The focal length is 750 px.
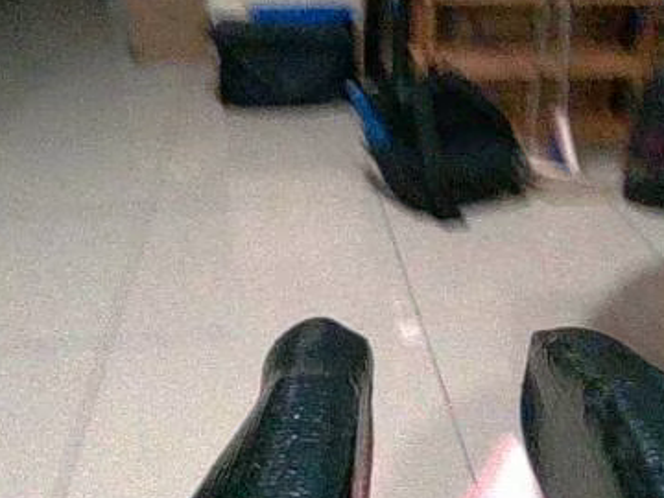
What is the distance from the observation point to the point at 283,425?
2.70 inches

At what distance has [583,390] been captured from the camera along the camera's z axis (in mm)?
75

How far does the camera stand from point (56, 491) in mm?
1037

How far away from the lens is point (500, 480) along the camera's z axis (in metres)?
0.52

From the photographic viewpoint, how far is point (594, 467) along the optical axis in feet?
0.23
